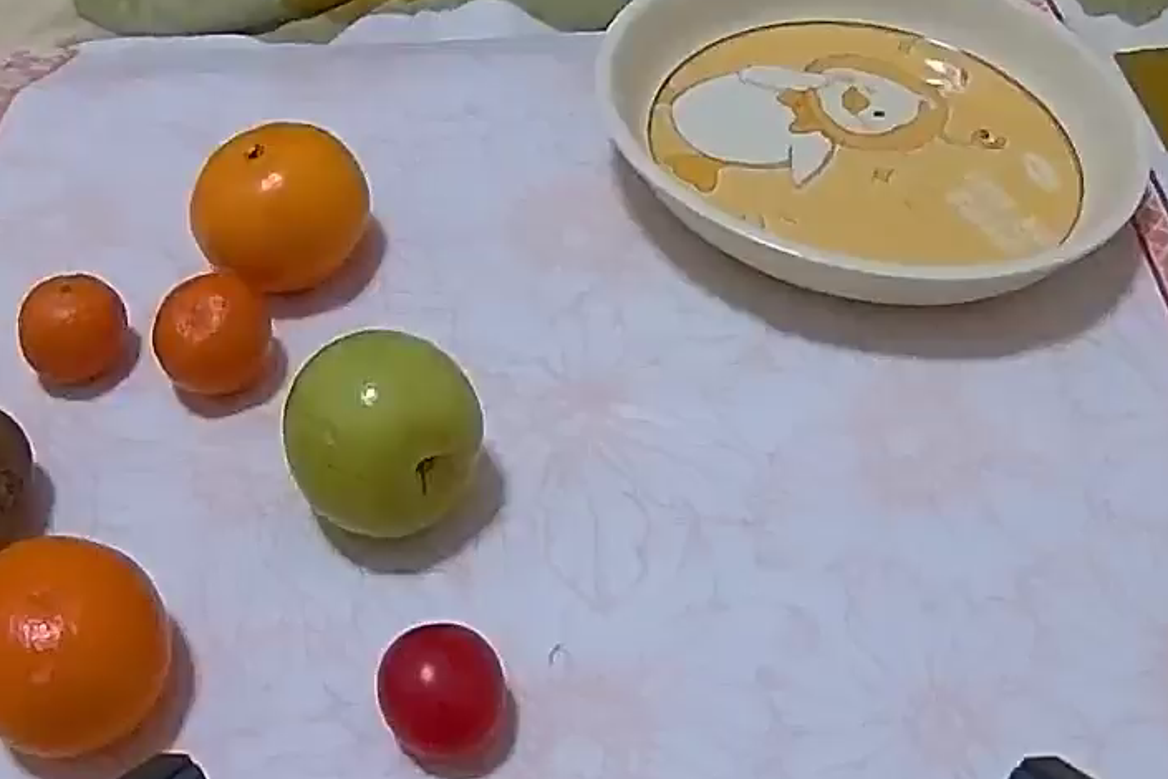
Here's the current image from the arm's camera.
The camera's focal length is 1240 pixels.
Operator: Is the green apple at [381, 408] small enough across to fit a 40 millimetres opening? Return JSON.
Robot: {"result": false}
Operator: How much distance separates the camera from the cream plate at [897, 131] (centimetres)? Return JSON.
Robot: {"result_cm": 44.7}
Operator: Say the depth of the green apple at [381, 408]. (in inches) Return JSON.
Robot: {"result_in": 12.3}
